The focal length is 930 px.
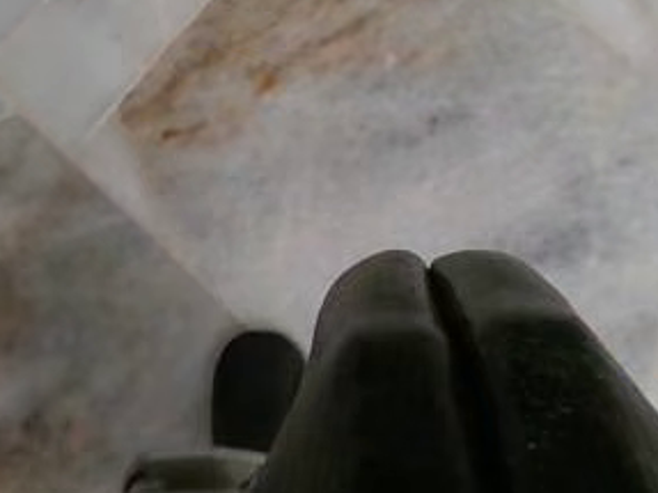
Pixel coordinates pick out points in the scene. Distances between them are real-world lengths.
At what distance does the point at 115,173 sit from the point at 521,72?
298 millimetres

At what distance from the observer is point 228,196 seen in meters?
0.66

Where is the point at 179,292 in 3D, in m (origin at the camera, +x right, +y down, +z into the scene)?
(-0.107, 0.033, 0.658)

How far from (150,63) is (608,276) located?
14.11 inches

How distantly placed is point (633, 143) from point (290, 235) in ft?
0.82

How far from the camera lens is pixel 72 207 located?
661mm

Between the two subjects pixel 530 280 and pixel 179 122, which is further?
pixel 179 122

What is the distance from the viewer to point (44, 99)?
0.67 metres

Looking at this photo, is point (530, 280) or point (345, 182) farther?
point (345, 182)

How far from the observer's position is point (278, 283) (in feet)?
2.15

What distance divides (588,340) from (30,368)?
24.85 inches

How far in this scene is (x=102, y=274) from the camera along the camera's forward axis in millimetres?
659

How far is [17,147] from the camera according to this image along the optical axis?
0.66 m

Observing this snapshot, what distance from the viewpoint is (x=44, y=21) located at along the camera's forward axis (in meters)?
0.67

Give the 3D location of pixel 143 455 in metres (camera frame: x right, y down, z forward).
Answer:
(-0.132, 0.148, 0.653)

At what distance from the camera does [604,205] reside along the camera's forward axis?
656 millimetres

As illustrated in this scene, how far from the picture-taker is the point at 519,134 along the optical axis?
0.66m

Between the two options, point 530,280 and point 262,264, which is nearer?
point 530,280

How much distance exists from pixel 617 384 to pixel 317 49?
61.1 cm

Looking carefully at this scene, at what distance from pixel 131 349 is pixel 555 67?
1.184 feet

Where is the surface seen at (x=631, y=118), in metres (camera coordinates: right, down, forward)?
(0.212, -0.090, 0.658)
